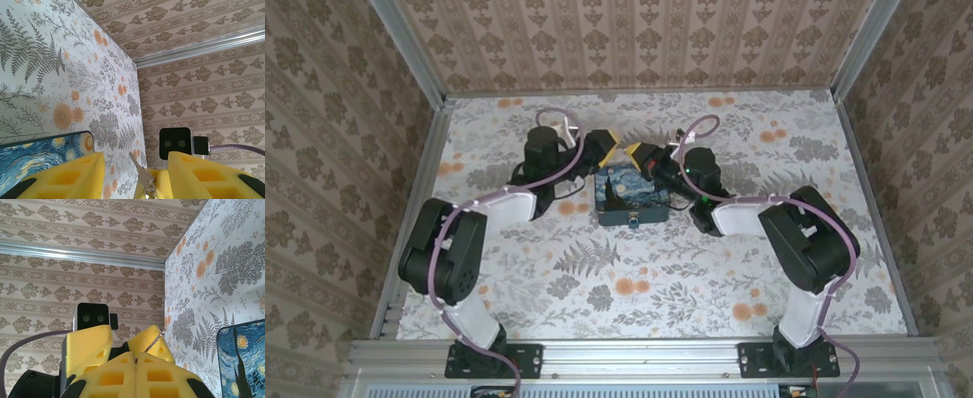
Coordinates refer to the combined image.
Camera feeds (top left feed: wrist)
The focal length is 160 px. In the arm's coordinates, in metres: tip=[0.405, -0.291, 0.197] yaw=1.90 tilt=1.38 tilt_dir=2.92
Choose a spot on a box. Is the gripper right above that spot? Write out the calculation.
Box: at (37, 151)
Spot straight below the gripper: (12, 168)
Error right in the image ≈ 0.018 m
Error up in the image ≈ 0.017 m
Image right, in the arm's axes = (cos(yaw), sin(yaw)) = (cos(1.90), sin(1.90)) = (-0.323, 0.946)
Image up, in the arm's axes = (-sin(yaw), cos(yaw)) = (-0.946, -0.323)
Move = error right * image right + error up * image up = 0.018 * (-0.323, 0.946) + 0.017 * (-0.946, -0.323) = (-0.022, 0.012) m
Goal = tip + move = (0.405, -0.291) + (-0.022, 0.012) = (0.383, -0.279) m
Length of the move = sqrt((-0.022)^2 + 0.012^2) = 0.025 m
Lined up (within 0.02 m)? 0.025 >= 0.02, so no
